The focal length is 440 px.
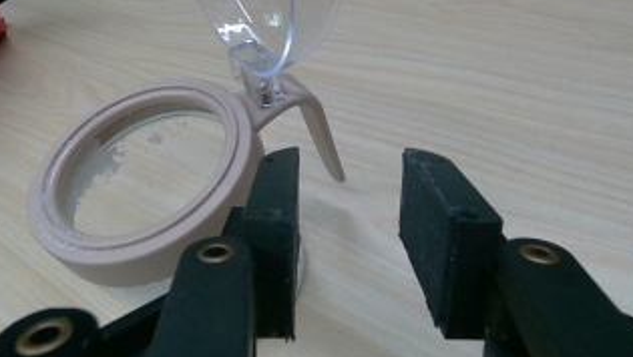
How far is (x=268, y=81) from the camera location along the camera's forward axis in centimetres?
14.6

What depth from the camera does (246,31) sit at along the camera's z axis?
14.8 centimetres

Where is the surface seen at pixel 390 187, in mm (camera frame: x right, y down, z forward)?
(39, 5, 231)

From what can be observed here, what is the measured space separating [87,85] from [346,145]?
0.730ft

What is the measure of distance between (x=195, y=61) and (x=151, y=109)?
0.177 metres

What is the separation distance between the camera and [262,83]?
14.7cm

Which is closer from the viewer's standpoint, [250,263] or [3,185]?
[250,263]

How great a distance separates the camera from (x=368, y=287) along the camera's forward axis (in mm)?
201

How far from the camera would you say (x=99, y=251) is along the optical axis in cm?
12.6

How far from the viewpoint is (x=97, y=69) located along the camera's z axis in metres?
0.350

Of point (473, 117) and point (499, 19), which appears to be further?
point (499, 19)

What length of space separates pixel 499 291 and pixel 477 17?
28.0 centimetres

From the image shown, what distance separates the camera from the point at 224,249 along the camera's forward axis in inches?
2.85

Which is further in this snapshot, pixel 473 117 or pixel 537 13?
pixel 537 13

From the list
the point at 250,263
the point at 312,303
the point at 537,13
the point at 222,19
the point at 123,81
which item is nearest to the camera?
the point at 250,263

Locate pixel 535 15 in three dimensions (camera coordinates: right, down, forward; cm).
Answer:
(15.1, -11.3, 29.4)

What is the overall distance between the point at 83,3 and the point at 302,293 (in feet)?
1.296

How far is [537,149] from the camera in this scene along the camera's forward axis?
23.0 centimetres

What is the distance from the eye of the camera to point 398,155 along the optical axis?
0.243 meters

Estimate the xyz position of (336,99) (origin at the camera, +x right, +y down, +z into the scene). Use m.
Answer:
(0.013, -0.051, 0.279)

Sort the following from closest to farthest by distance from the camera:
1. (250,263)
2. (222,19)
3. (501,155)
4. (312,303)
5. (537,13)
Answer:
1. (250,263)
2. (222,19)
3. (312,303)
4. (501,155)
5. (537,13)

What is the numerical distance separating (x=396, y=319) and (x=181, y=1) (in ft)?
1.121

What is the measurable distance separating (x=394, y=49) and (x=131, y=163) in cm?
20.2
